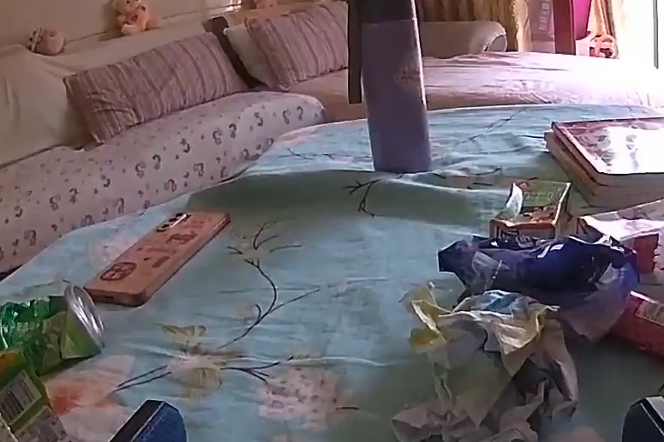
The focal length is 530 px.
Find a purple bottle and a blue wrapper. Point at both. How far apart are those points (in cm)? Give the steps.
Purple bottle: pixel (397, 84), depth ≈ 49.4 cm
Blue wrapper: pixel (538, 268), depth ≈ 24.5 cm
Offset in the image plane ≈ 18.3 cm
Depth offset = 49.4 - 24.5 = 24.9 cm
Straight-line distance = sqrt(offset in the image plane^2 + depth offset^2) = sqrt(18.3^2 + 24.9^2) = 30.9 cm
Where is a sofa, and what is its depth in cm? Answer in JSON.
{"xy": [84, 170], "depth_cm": 136.4}
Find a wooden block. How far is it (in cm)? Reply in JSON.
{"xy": [161, 255], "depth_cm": 43.5}
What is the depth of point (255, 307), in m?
0.35
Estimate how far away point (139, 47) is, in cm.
192.0
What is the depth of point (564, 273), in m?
0.24
